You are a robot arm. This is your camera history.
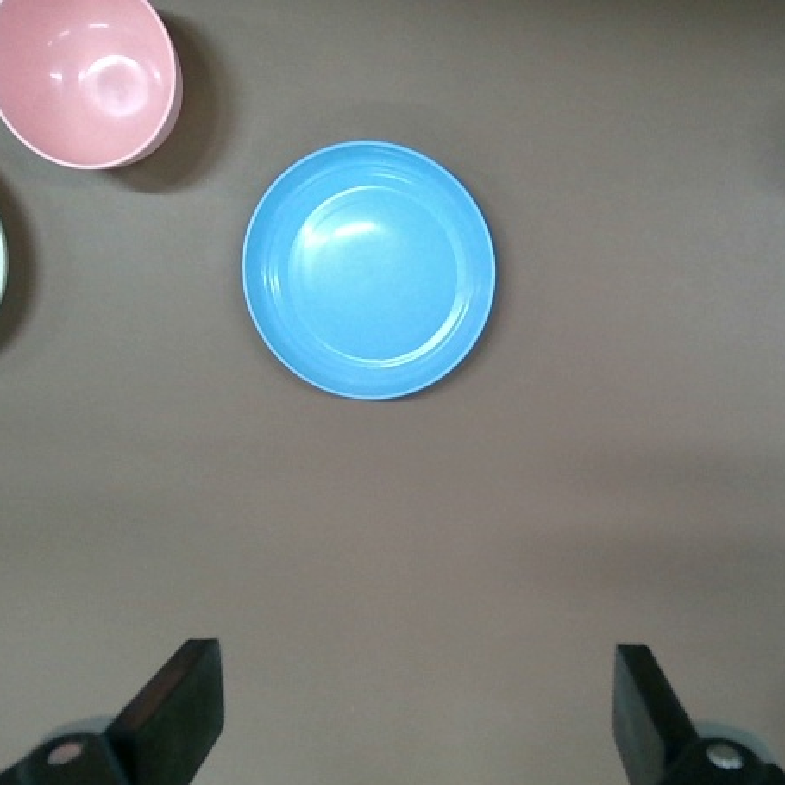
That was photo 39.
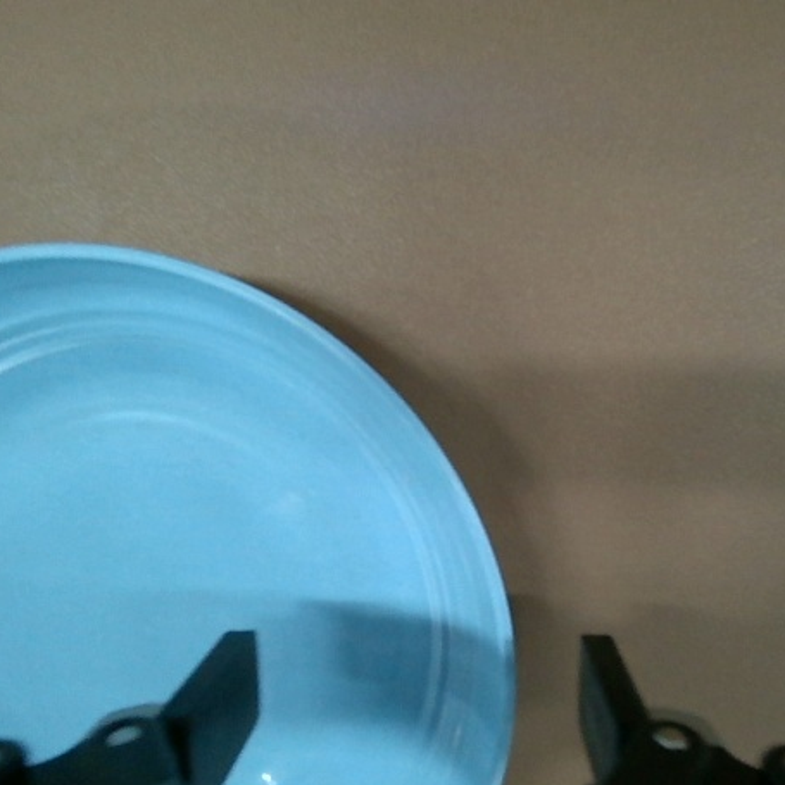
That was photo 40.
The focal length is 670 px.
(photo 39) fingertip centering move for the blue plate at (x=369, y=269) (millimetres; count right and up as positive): (-65, +134)
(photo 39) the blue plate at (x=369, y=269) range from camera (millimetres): 538
